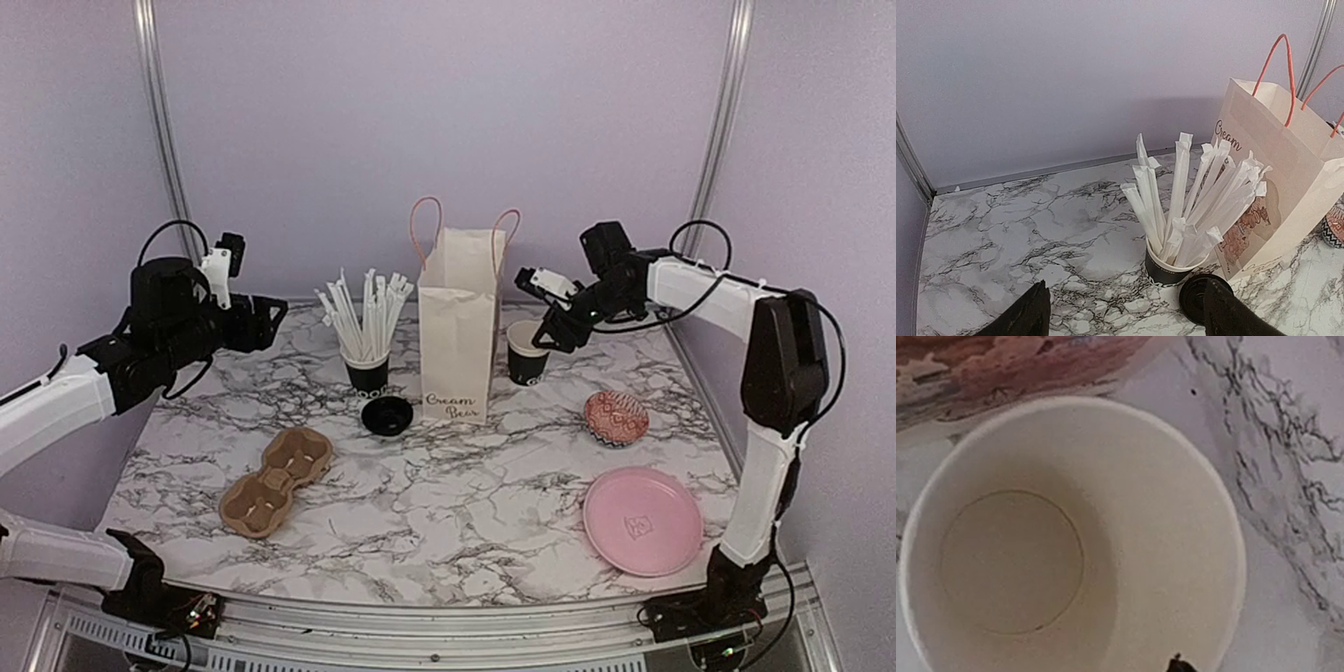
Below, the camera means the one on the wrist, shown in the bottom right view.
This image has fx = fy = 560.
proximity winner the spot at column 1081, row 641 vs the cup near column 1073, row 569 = spot at column 1081, row 641
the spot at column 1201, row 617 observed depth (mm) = 155
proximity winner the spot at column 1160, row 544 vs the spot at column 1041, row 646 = spot at column 1160, row 544
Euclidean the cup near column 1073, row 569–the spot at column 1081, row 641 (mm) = 42
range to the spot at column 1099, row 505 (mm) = 199
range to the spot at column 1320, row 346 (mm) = 312
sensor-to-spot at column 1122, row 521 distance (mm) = 194
